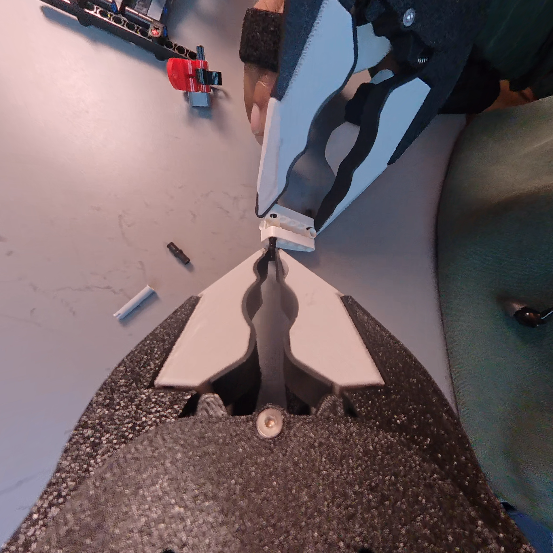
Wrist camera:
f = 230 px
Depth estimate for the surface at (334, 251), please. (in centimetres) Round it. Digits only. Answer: 18
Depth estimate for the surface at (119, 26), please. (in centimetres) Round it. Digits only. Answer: 15
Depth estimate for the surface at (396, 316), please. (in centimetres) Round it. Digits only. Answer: 19
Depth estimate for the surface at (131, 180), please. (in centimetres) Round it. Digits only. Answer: 15
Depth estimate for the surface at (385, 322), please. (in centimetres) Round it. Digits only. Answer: 19
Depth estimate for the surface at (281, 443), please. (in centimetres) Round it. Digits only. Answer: 5
